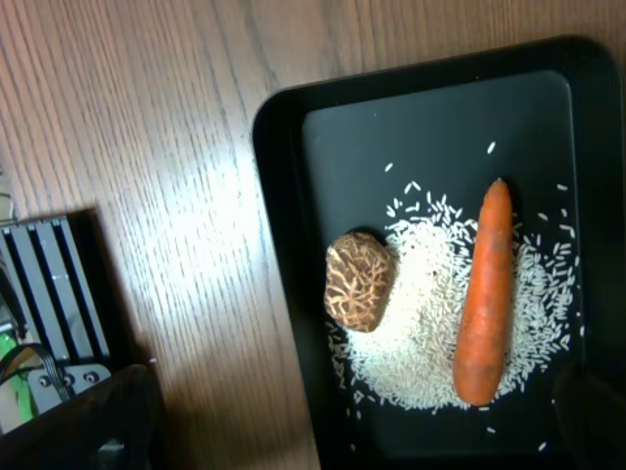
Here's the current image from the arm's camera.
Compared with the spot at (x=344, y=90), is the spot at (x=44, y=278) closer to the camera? nope
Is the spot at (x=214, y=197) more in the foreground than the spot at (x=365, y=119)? nope
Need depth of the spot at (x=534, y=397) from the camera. 26.8 cm
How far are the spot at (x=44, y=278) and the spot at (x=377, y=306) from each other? 23.7 cm
